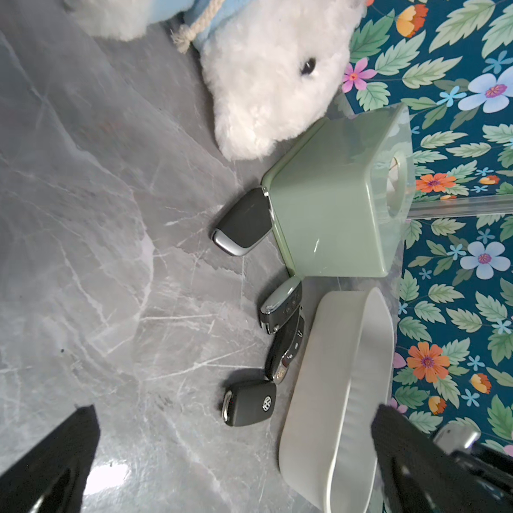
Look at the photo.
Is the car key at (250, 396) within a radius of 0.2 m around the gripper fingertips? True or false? true
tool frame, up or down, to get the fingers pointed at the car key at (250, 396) down
